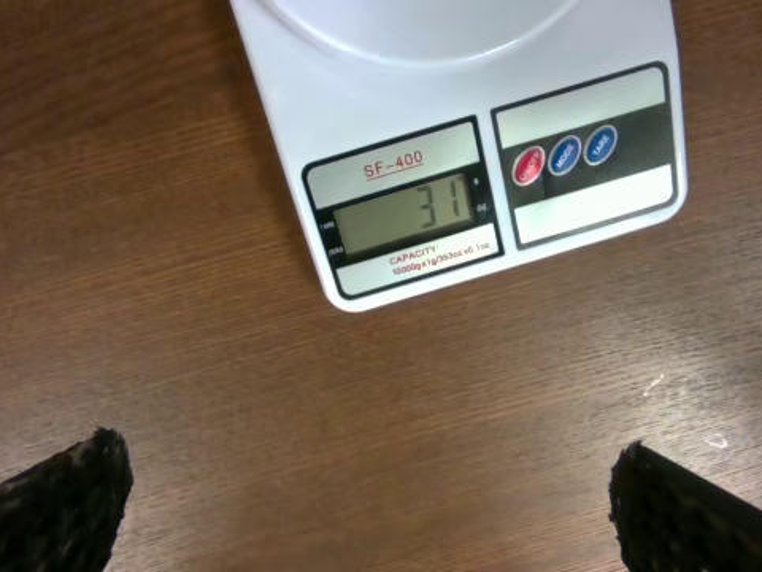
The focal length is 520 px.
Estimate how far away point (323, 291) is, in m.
0.22
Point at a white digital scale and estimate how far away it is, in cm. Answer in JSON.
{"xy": [477, 116], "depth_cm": 19.0}
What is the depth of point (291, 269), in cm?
22.0
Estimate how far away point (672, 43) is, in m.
0.19
